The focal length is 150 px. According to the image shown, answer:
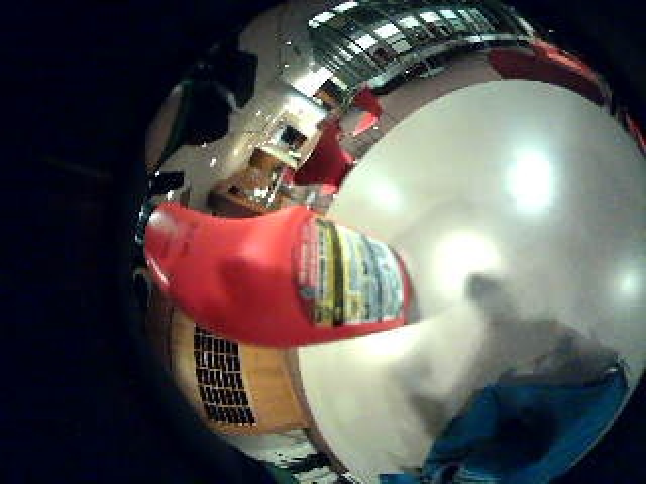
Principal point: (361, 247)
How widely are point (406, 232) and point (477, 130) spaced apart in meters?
0.19

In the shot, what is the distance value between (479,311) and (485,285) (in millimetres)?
26

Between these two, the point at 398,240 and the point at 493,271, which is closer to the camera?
the point at 493,271

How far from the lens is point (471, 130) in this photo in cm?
14.7

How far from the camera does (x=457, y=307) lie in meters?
0.13

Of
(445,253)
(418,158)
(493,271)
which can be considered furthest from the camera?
(418,158)

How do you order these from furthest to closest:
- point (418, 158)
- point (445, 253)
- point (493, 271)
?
1. point (418, 158)
2. point (445, 253)
3. point (493, 271)

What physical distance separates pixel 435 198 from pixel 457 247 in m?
0.07

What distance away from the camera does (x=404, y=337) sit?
161 mm

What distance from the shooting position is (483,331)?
0.10m

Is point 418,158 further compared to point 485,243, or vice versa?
point 418,158

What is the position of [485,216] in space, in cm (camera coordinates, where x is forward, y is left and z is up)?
(13.0, -13.0, 3.2)

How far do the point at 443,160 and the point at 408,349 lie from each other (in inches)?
9.91

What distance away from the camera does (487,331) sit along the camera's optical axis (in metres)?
0.10

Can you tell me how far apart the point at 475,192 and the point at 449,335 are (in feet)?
0.52

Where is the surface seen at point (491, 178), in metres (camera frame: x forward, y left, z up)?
(0.127, -0.147, 0.078)

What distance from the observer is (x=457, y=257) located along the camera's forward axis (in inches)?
5.77

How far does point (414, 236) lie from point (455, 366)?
0.16 m

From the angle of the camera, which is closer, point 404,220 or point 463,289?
point 463,289

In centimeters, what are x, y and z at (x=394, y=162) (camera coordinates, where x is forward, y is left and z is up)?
(25.0, -6.0, 15.4)

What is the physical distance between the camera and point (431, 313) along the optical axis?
14.9cm

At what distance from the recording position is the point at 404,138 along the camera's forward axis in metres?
0.24

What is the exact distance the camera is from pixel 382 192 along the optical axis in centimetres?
25.3
